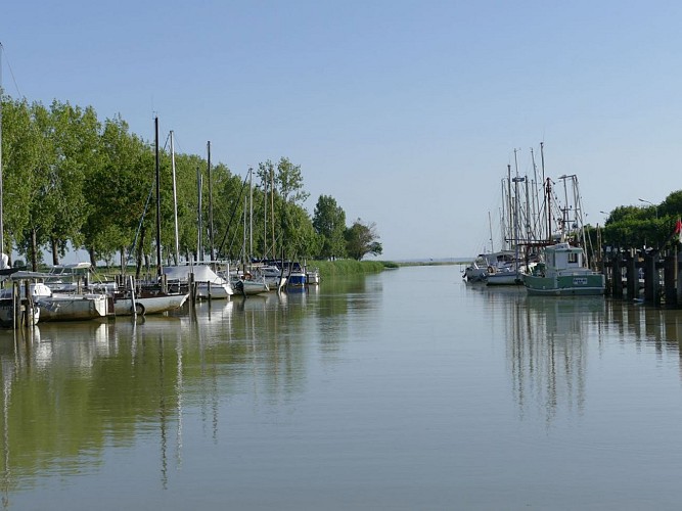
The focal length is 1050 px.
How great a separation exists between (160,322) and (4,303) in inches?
269

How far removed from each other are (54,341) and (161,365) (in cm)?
982

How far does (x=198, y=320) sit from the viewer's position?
160 feet

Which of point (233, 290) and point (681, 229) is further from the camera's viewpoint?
point (233, 290)

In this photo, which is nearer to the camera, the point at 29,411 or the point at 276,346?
the point at 29,411

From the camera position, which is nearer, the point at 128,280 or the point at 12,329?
the point at 12,329

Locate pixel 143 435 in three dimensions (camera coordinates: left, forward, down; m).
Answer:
(3.33, 17.69, 3.04)

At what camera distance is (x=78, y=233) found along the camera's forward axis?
7525 cm

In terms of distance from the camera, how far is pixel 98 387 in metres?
24.0

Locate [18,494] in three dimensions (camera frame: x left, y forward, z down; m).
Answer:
(4.21, 13.71, 3.12)

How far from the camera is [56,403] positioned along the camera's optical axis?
21781 mm

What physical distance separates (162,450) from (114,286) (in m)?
39.1

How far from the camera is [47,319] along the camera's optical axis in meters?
46.1

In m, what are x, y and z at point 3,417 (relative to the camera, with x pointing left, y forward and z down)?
(6.42, 19.95, 3.08)

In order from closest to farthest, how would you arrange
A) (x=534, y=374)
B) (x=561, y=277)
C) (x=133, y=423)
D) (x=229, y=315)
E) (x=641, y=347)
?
1. (x=133, y=423)
2. (x=534, y=374)
3. (x=641, y=347)
4. (x=229, y=315)
5. (x=561, y=277)

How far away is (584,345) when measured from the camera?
3278 centimetres

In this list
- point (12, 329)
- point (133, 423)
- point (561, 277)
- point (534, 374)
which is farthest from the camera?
point (561, 277)

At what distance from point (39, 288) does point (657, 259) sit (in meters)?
30.7

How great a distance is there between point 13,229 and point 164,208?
15499 mm

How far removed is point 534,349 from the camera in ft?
104

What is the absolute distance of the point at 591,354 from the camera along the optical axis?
30.2 meters

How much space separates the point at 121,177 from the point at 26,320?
34.0 m

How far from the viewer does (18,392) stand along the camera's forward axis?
77.3 ft
